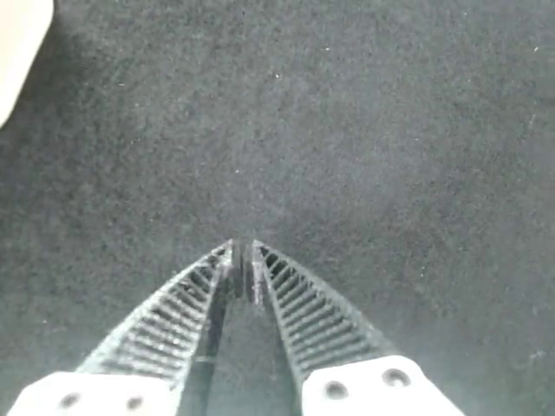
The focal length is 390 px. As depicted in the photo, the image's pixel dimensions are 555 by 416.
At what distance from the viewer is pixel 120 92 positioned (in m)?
0.156

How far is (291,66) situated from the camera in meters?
0.165

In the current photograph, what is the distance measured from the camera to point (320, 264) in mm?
167

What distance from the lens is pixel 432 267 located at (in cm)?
17.4

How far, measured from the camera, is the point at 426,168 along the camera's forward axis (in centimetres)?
17.4

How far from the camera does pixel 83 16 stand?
15.4 centimetres

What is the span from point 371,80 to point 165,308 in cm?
12.7

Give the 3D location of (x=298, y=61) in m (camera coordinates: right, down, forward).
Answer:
(0.011, -0.059, 0.166)

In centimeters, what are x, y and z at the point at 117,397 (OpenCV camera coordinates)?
(-2.9, 3.7, 7.5)

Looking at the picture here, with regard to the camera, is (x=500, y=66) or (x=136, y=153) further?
(x=500, y=66)

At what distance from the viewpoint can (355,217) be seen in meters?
0.169

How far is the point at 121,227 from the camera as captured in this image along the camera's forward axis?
6.12 inches

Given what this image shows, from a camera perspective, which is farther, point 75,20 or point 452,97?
point 452,97

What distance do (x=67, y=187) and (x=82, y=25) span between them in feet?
0.208

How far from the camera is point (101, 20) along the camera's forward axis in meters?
0.155

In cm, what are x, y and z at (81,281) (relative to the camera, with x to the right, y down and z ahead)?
(-7.4, 3.1, 15.3)

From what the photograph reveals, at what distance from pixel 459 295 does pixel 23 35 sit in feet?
0.665

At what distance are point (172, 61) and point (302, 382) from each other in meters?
0.130

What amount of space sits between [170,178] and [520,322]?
168 mm

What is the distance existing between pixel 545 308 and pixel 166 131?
7.35 inches

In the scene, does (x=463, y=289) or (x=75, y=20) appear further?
(x=463, y=289)
